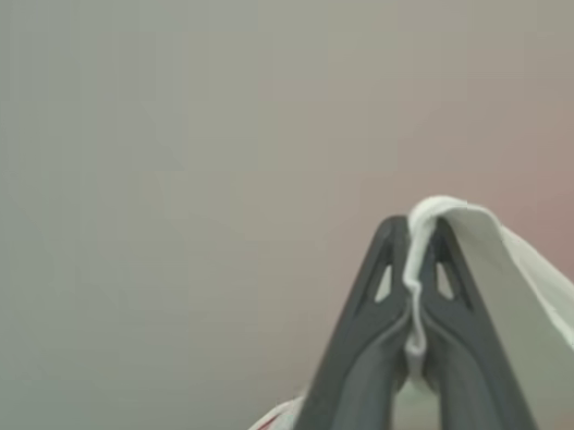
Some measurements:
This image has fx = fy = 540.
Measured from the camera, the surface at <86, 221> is 39.6 centimeters away.
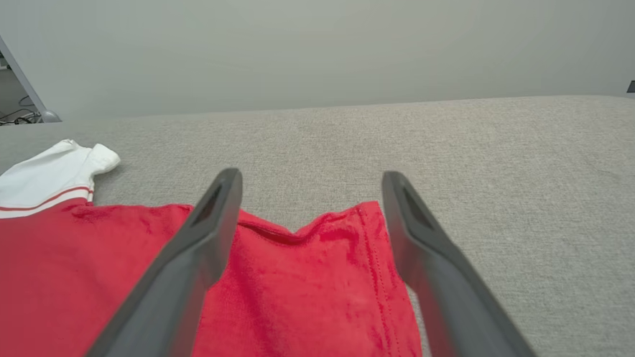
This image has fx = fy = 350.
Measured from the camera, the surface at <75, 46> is 66.1 centimeters away.
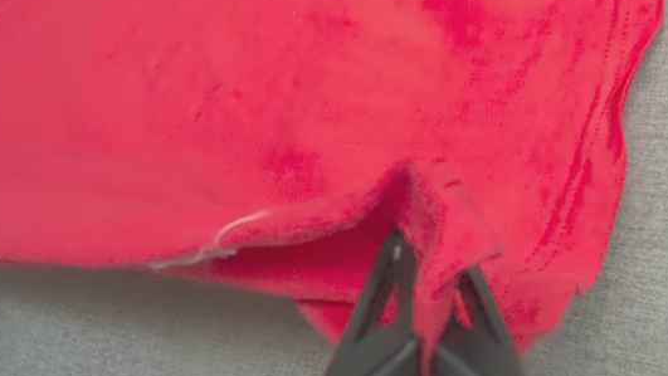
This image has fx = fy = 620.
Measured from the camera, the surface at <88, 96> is 32.0 centimeters away.
